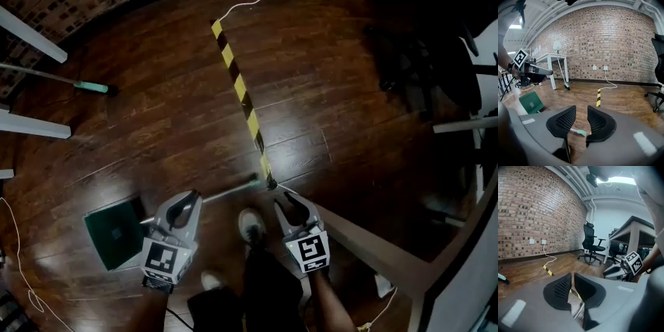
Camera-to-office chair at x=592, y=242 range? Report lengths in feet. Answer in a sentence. It's about 5.2 feet away.
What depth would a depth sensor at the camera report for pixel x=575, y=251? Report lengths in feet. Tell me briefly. 7.1 feet.
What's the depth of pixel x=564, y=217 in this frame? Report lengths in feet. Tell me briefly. Roughly 3.9 feet from the viewpoint.
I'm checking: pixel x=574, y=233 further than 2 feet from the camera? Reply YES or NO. YES.
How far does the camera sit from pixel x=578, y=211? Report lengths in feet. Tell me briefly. About 5.6 feet from the camera.
